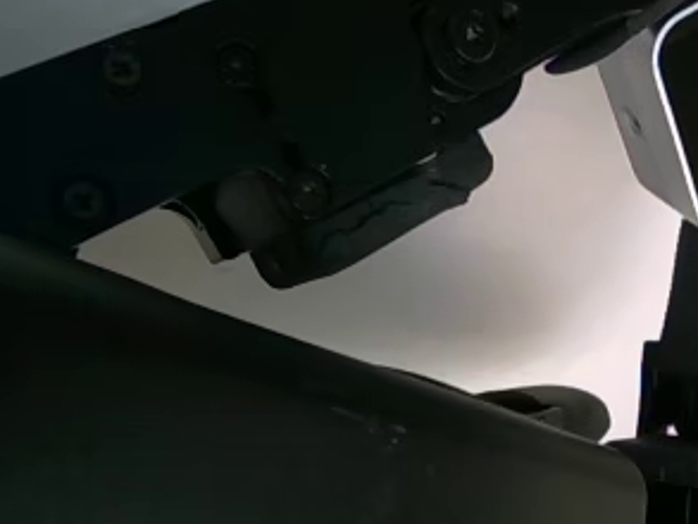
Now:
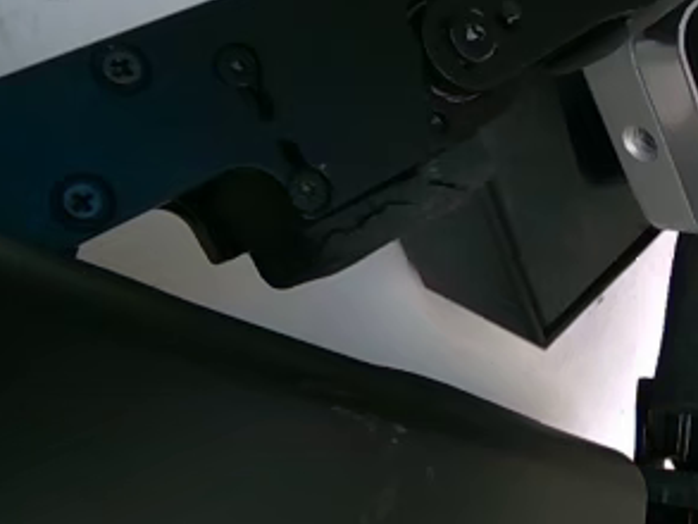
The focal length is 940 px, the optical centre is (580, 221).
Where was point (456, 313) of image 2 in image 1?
out of view
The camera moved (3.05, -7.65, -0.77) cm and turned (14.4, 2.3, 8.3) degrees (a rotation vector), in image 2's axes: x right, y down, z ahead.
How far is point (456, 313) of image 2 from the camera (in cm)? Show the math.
Same point in image 1: out of view, so can't triangulate
Depth by eye ≈ 21.7 cm
